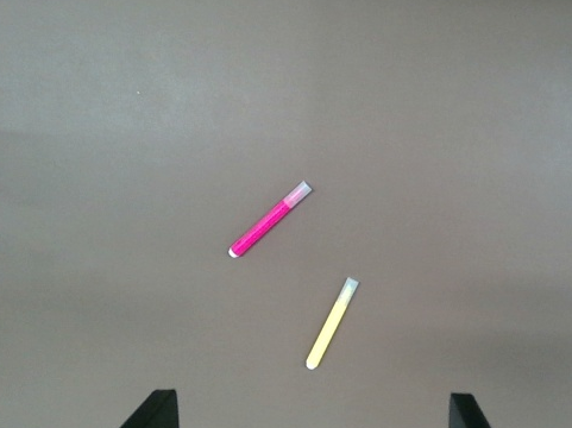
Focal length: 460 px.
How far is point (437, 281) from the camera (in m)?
0.597
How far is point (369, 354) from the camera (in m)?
0.613
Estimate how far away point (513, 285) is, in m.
0.597
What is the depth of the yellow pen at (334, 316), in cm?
62.4
